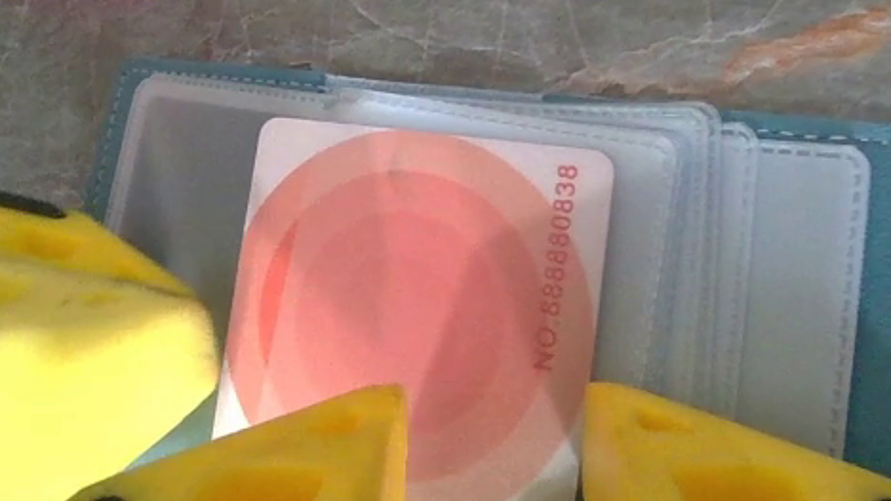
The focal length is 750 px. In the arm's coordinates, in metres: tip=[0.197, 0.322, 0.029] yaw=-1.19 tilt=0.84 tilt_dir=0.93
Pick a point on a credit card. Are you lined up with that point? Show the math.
Credit card: pixel (421, 280)
Going straight down, the gripper lands at: (524, 414)
Error right in the picture ≈ -0.014 m
Error up in the picture ≈ 0.017 m
Picture right, in the arm's axes = (cos(yaw), sin(yaw)) = (cos(-1.19), sin(-1.19)) = (0.372, -0.928)
Picture up, in the arm's axes = (-sin(yaw), cos(yaw)) = (0.928, 0.372)
Move = error right · picture right + error up · picture up = -0.014 · (0.372, -0.928) + 0.017 · (0.928, 0.372) = (0.011, 0.019) m
Target = tip + move = (0.197, 0.322) + (0.011, 0.019) = (0.208, 0.341) m
Distance to move = √(0.011² + 0.019²) = 0.022 m
Lined up (within 0.02 m)? 0.022 ≥ 0.02, so no
